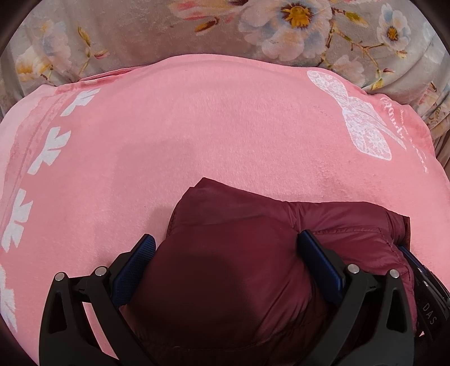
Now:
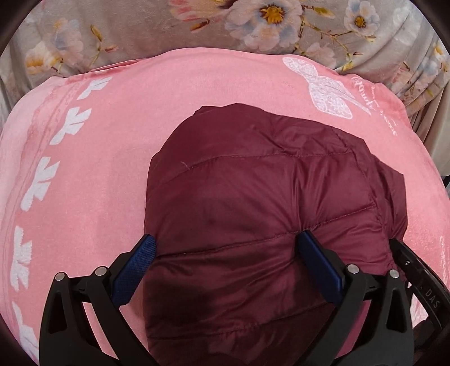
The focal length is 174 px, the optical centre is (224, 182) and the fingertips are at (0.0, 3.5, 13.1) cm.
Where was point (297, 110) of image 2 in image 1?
[334, 153]
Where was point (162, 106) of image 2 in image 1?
[147, 138]
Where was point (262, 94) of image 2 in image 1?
[287, 125]
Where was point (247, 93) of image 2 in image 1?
[267, 122]
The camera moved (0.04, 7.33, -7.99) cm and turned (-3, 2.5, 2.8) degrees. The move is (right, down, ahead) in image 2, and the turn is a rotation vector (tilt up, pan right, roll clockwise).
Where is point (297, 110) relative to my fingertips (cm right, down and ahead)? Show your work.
In image 1: (334, 153)
Lens distortion: too large to triangulate
Depth ≈ 27.0 cm
Right of the camera ≈ 12.9 cm
Down from the camera ≈ -12.7 cm
From the fingertips = (right, down, depth) - fingertips = (12.9, -12.7, 27.0) - (0.0, 3.5, 13.1) = (12.9, -16.2, 13.9) cm
Would closing now pinch that exact spot? no
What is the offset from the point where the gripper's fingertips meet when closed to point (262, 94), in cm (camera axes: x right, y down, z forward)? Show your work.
In image 1: (287, 125)
Lens distortion: too large to triangulate
Depth ≈ 28.5 cm
Right of the camera ≈ 6.9 cm
Down from the camera ≈ -16.2 cm
From the fingertips = (right, down, depth) - fingertips = (6.9, -16.2, 28.5) - (0.0, 3.5, 13.1) = (6.9, -19.7, 15.4) cm
Would closing now pinch that exact spot? no
